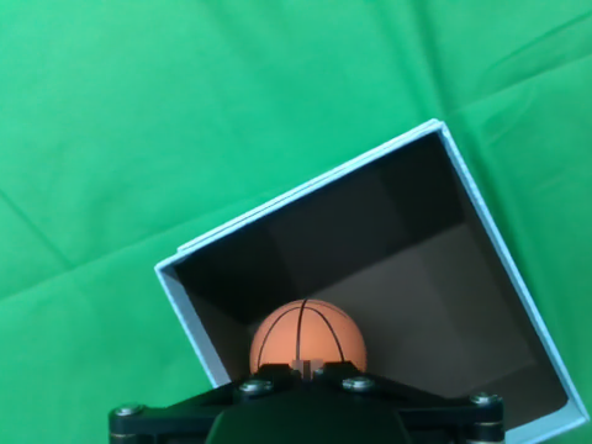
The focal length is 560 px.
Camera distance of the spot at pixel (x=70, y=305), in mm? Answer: I'd say 340 mm.
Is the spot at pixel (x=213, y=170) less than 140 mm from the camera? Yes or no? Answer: No.
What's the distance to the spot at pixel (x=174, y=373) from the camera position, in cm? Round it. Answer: It's 34 cm away.
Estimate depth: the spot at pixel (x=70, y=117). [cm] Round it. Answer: About 33 cm.
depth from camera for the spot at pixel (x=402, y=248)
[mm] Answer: About 315 mm.
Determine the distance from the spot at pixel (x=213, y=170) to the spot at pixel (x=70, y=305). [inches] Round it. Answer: The distance is about 5 in.
